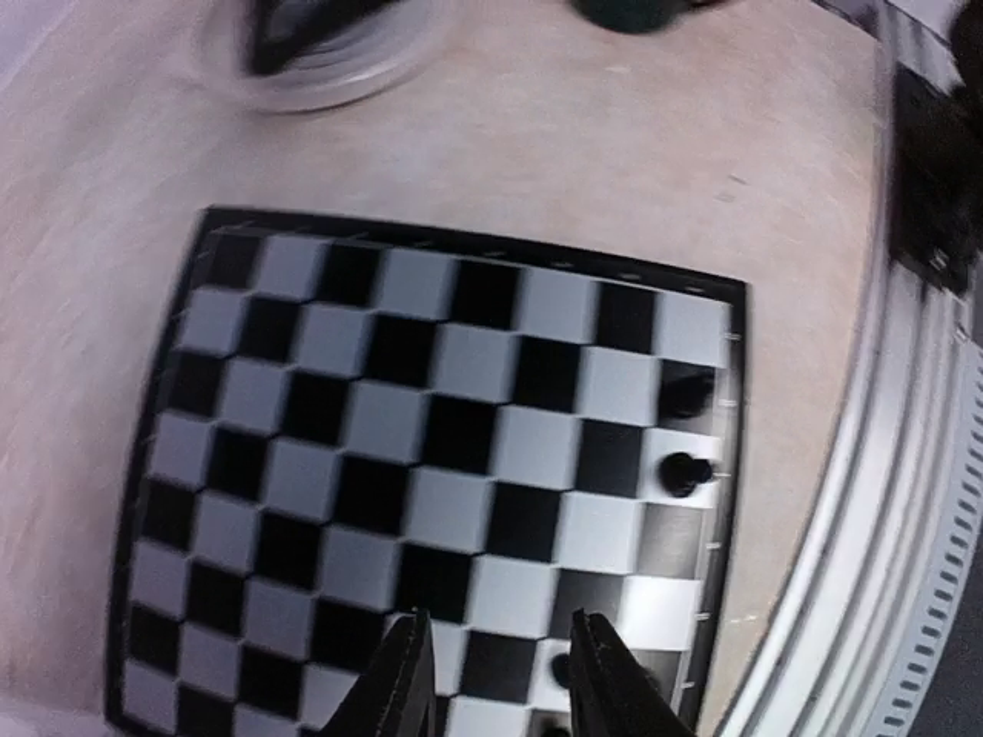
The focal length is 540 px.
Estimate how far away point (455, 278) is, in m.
0.240
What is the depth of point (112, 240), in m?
0.266
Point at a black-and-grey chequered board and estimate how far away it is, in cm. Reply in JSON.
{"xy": [401, 418], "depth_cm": 22.5}
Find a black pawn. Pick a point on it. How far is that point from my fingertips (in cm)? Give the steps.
Where the fingertips would meet: pixel (500, 637), depth ~ 9.4 cm
Black pawn: pixel (684, 472), depth ~ 21.8 cm
Forward = object depth - fingertip depth = 21.8 - 9.4 = 12.4 cm
Right of the fingertips ~ 8.0 cm
Down from the fingertips ~ -0.7 cm
Straight-line distance = sqrt(forward**2 + right**2 + down**2) = sqrt(12.4**2 + 8.0**2 + (-0.7)**2) = 14.8 cm
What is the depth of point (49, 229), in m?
0.270
